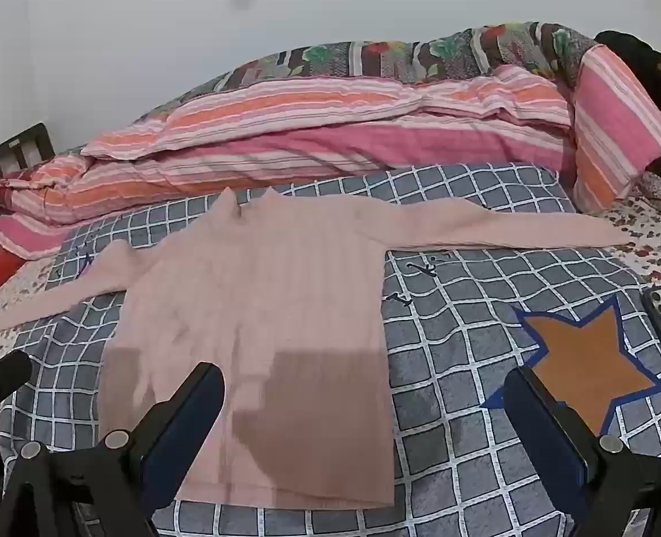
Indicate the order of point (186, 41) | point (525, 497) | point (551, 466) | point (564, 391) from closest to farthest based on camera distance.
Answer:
1. point (551, 466)
2. point (525, 497)
3. point (564, 391)
4. point (186, 41)

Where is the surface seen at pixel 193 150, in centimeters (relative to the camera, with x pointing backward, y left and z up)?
(-64.2, 28.0, 23.5)

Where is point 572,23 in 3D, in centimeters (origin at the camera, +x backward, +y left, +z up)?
(-53.3, -56.1, 59.8)

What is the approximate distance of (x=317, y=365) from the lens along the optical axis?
30.8 centimetres

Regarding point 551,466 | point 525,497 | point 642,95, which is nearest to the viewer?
point 551,466

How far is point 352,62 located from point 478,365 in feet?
2.118

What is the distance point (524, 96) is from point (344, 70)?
36.4 cm

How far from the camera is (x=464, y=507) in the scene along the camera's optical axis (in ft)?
0.685

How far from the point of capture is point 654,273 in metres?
0.308

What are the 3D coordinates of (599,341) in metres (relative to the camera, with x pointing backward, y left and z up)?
(-0.262, -0.259, -0.072)

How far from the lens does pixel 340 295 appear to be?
14.84 inches

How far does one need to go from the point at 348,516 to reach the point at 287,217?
1.439 feet

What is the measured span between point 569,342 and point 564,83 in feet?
1.788

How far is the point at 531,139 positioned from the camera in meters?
0.530

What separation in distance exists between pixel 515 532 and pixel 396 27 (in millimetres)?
878

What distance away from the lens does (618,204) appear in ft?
1.534

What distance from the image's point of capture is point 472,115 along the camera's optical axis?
0.542m

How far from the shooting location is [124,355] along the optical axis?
1.149 feet

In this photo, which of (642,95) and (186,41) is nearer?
(642,95)

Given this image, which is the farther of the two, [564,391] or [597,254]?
[597,254]

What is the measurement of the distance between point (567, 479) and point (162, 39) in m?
1.090

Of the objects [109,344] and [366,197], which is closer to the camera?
[109,344]

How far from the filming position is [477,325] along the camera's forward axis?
30.7cm
